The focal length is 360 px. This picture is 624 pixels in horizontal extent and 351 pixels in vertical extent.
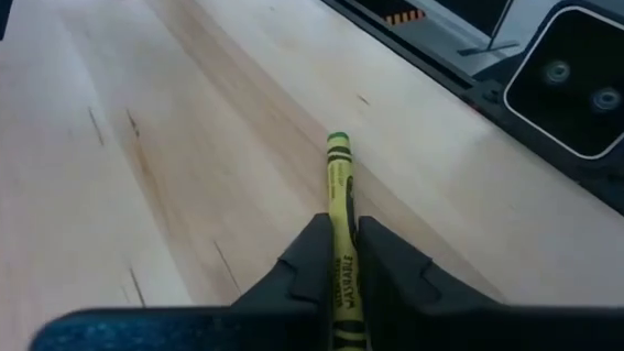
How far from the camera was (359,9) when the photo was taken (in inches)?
6.98

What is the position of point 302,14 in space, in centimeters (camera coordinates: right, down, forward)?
(-0.5, -7.9, 17.4)

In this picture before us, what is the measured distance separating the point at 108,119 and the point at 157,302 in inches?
2.64

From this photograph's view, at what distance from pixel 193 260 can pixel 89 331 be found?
0.055m

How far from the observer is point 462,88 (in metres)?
0.147

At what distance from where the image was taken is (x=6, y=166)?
0.101m

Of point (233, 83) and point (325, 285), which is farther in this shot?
point (233, 83)

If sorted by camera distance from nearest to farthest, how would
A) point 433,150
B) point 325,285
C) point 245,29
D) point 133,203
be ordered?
1. point 325,285
2. point 133,203
3. point 433,150
4. point 245,29

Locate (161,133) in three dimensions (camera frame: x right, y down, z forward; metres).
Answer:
(-0.049, -0.014, 0.115)

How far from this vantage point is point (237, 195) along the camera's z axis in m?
0.103

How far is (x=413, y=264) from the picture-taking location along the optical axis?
7.4 cm

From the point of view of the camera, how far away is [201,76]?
0.444ft

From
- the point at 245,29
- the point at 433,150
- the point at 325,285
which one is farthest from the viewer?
the point at 245,29

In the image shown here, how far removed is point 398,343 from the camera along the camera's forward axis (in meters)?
0.065

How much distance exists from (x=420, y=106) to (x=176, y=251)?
0.100 meters

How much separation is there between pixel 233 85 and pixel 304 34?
49mm

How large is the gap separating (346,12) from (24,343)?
0.573 feet

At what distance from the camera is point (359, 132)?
12.4 centimetres

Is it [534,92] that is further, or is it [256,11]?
[256,11]

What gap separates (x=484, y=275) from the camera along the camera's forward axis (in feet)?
0.309

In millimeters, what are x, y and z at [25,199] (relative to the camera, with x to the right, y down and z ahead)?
(-77, 7, 95)

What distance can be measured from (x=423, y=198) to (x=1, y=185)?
120mm

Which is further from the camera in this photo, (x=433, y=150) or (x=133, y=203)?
(x=433, y=150)
